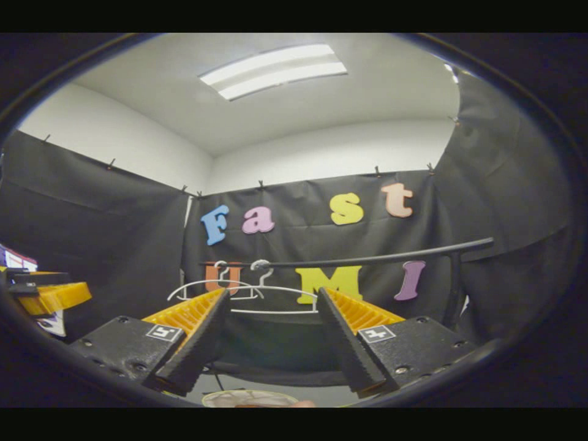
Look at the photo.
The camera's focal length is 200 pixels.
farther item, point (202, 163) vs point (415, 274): point (202, 163)
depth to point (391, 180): 1.268 m
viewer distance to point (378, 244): 1.112 m
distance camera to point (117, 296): 0.832 m
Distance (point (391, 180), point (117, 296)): 2.056 m
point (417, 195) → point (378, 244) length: 0.477 m
